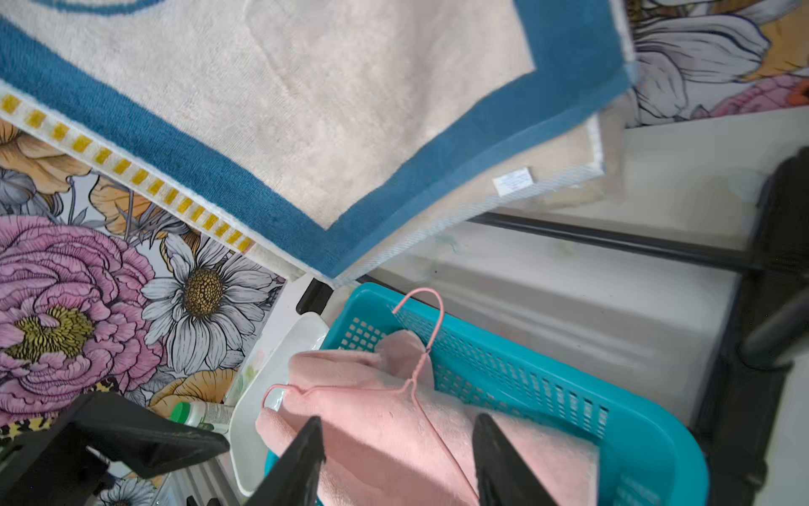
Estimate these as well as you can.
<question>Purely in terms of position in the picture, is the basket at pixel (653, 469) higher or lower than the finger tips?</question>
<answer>lower</answer>
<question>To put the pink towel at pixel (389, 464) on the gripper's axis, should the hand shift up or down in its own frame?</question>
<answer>down</answer>
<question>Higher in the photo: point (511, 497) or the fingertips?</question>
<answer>the fingertips</answer>
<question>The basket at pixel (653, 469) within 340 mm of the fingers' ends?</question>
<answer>yes</answer>
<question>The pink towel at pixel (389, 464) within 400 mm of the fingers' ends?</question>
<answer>yes</answer>
